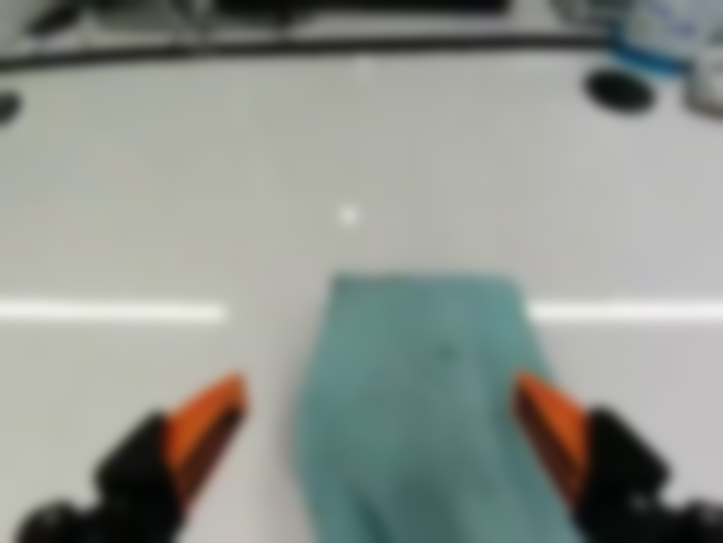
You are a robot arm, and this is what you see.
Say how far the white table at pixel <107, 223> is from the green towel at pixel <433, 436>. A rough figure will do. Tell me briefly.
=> roughly 38 cm
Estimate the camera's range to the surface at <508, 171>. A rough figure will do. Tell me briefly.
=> It's 38 cm away.
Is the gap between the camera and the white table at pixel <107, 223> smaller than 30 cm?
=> Nope.
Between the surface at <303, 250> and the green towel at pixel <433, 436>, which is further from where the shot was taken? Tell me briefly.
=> The surface at <303, 250> is the farther one.
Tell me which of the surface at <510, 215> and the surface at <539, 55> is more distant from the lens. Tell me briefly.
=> The surface at <539, 55> is the farther one.
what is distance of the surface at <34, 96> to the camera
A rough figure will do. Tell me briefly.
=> About 48 cm.
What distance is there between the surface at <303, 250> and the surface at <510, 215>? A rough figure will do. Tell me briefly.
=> Best guess: 21 cm.
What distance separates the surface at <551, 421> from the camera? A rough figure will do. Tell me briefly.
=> Estimated at 13 cm.
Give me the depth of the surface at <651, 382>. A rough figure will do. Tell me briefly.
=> It's roughly 25 cm from the lens.
